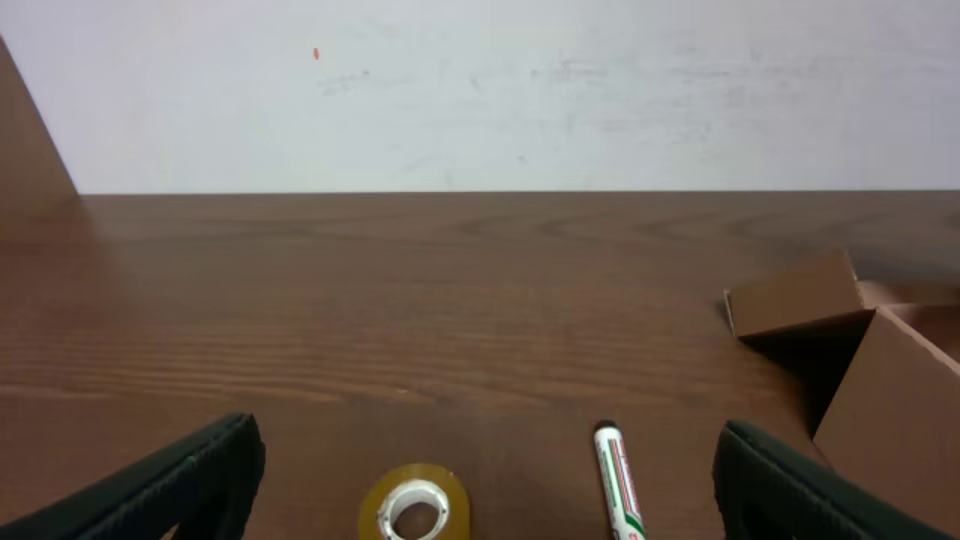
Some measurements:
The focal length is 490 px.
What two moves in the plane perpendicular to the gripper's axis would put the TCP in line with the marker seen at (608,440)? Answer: 7.0 cm right, 13.5 cm down
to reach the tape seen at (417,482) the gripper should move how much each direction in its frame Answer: 3.4 cm left, 13.7 cm down, 10.7 cm forward
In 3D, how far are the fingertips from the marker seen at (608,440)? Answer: 20.3 cm
